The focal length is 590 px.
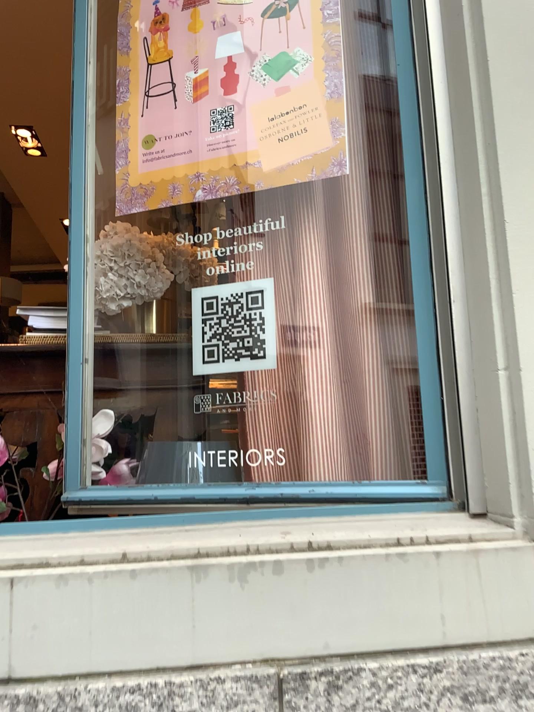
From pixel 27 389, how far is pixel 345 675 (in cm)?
121

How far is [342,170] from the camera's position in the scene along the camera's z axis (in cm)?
145

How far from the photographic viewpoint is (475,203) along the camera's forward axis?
1058 millimetres

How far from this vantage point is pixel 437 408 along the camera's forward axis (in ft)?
3.69

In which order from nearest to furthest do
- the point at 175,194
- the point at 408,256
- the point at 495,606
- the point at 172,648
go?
the point at 172,648 < the point at 495,606 < the point at 408,256 < the point at 175,194

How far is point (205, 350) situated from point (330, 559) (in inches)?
24.2

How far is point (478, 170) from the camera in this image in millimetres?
1046

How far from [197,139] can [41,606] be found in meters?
1.09

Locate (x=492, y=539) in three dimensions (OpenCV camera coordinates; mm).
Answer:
(351, 296, 920)

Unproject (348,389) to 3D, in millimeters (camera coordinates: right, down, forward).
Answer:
(196, 98, 1423)

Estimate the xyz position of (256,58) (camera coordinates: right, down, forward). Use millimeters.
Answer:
(-24, -702, 1439)

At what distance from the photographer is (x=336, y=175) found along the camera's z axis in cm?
145

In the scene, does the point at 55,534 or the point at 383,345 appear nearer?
the point at 55,534

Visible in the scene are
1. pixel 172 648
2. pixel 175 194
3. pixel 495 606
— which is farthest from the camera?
pixel 175 194

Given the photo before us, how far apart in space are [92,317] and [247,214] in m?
0.53

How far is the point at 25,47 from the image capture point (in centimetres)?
343

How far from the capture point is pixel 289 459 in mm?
1412

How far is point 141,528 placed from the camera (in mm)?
928

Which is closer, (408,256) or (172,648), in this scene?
(172,648)

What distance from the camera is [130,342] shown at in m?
1.73

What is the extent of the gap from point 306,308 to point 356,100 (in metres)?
0.59

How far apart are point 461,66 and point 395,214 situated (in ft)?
1.64

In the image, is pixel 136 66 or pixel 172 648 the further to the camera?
pixel 136 66
